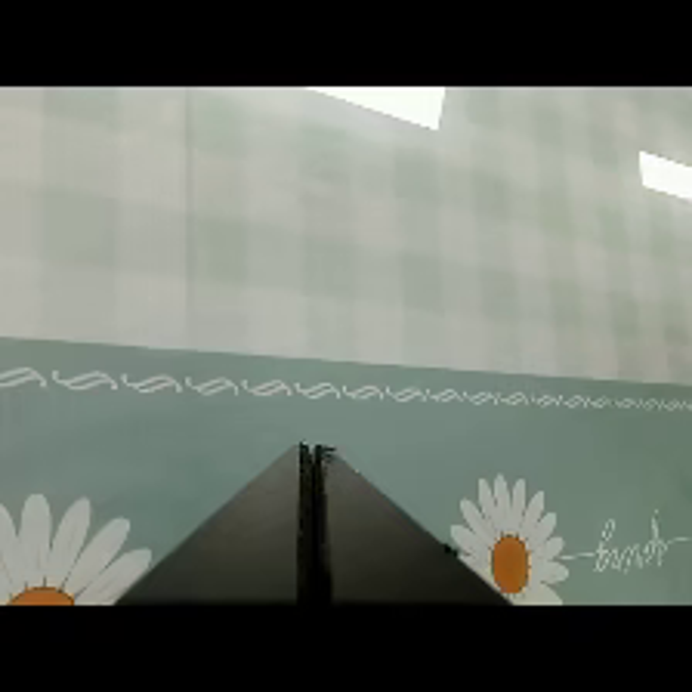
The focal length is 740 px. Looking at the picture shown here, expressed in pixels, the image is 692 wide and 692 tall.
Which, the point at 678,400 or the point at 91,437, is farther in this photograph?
the point at 678,400

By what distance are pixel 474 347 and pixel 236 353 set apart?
18.8cm

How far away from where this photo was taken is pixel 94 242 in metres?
0.37

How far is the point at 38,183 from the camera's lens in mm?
363

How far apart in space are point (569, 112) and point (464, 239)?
0.20 meters

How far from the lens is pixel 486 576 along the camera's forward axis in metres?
0.49

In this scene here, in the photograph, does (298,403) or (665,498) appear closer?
(298,403)

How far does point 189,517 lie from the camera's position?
0.38 m

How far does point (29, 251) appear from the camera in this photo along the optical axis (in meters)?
0.35

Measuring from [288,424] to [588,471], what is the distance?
271 millimetres

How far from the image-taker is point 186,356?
39.2 cm

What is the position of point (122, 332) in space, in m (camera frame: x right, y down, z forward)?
(-0.101, -0.013, 0.374)

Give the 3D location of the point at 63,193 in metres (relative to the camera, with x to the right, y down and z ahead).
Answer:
(-0.129, -0.082, 0.369)

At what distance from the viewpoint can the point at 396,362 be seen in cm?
47.6

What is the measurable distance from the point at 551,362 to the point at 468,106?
204mm

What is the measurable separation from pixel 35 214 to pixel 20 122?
0.05 m

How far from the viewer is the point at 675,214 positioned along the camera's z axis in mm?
705

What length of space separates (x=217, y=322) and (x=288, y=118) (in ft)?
0.47

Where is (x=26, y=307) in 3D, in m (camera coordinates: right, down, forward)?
(-0.140, -0.024, 0.349)

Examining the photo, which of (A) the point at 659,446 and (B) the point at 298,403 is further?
(A) the point at 659,446

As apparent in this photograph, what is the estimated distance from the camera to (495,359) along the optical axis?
1.737 feet
